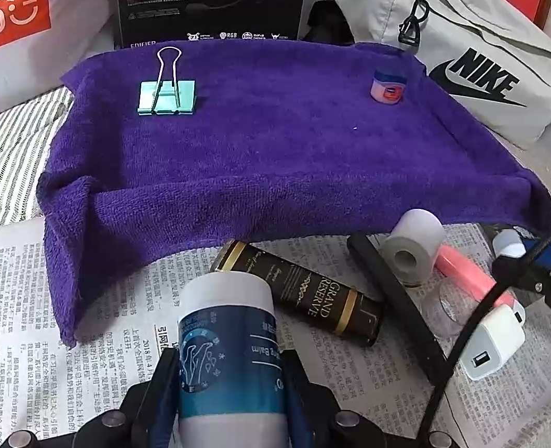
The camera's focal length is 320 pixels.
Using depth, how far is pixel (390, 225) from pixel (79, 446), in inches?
Approximately 6.8 inches.
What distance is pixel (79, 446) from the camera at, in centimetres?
Estimated at 5.0 centimetres.
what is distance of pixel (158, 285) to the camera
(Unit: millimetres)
Roughly 135 millimetres from the viewpoint.
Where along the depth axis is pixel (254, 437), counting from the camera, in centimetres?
Pixel (254, 437) sits about 7.5 centimetres away.
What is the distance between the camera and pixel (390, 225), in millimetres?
It's 174 millimetres away.
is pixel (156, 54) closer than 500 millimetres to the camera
Yes
